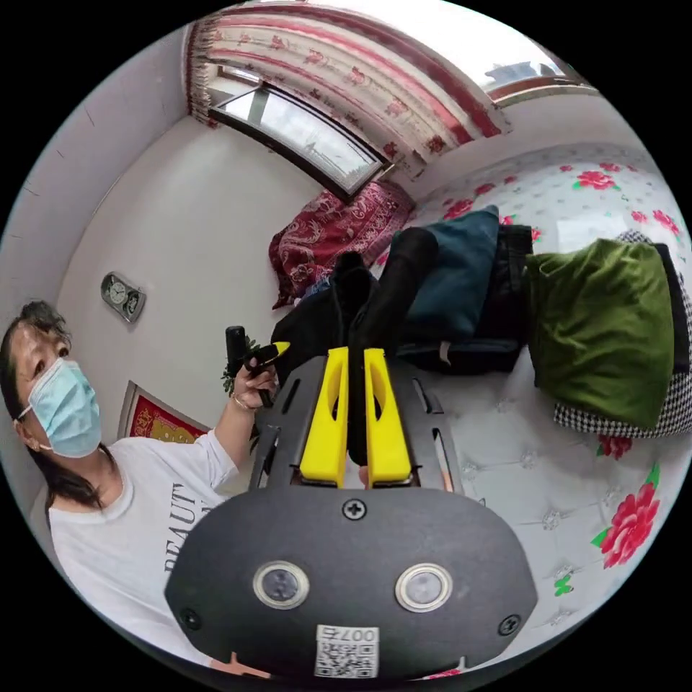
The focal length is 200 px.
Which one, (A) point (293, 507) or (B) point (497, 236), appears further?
(B) point (497, 236)

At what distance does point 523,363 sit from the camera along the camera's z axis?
376 millimetres

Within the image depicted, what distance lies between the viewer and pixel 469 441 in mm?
395

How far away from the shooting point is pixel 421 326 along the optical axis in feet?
1.46

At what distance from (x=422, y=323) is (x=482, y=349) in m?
0.16

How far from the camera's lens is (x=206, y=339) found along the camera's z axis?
5.314 feet

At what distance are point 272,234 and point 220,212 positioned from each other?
1.808 ft

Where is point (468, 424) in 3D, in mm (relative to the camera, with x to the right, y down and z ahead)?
(291, 172, 421)

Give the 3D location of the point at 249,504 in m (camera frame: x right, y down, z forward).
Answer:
(-0.028, 0.044, 0.045)

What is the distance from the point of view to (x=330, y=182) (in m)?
1.29

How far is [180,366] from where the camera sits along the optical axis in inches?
60.78

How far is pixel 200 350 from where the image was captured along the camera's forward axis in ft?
5.30

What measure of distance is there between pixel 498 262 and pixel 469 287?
0.10 metres

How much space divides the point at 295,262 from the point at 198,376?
140.2 centimetres

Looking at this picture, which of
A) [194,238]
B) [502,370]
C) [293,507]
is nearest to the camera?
[293,507]

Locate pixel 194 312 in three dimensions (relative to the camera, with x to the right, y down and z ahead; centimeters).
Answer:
(-137.9, -36.3, 151.8)

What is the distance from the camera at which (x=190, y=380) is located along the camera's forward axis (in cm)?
161.5

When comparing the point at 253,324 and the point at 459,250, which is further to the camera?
the point at 253,324

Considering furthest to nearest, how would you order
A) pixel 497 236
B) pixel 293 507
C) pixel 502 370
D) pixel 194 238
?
pixel 194 238 > pixel 502 370 > pixel 497 236 > pixel 293 507

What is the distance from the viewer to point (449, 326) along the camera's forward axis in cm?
37.3

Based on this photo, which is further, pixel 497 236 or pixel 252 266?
pixel 252 266

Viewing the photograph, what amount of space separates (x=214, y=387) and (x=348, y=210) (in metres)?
2.01

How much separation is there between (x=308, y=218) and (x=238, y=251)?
0.72m
